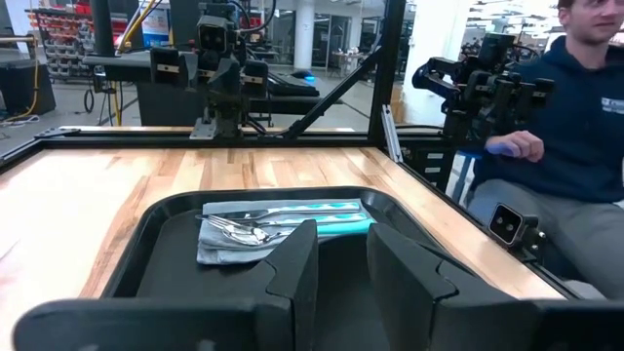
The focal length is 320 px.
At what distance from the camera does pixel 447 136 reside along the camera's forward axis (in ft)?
2.697

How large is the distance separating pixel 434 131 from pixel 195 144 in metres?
0.632

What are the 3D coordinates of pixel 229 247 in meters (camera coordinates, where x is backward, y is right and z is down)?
(-0.358, -0.097, 0.078)

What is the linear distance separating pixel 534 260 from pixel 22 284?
1.853ft

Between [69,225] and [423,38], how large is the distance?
405.3cm

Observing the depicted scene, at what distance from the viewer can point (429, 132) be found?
34.39 inches

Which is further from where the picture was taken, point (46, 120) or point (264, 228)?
point (46, 120)

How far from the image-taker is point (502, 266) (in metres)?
0.383

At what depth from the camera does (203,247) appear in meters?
0.365

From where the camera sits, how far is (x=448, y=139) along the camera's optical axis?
823 mm

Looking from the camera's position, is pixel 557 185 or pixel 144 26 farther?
pixel 144 26

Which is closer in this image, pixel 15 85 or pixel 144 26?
pixel 144 26

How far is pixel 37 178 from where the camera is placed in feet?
1.659

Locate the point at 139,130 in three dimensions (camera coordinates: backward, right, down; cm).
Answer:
(-71.9, -40.1, -11.0)

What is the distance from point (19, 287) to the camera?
296mm

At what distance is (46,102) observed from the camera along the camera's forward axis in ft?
11.311

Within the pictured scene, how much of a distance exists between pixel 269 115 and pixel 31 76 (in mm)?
3857
